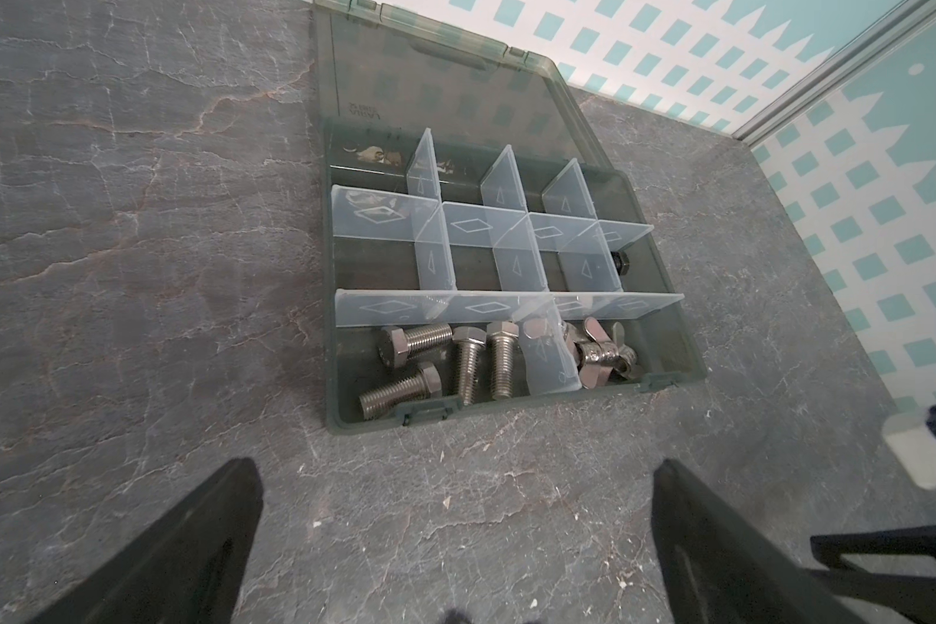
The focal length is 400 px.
Is the case near x=680, y=339 on the gripper's right or left side?
Answer:
Right
Given the gripper's current pointing direction, how far ahead of the fingertips is the case near x=680, y=339? No need to be exact.
Answer:
210 millimeters
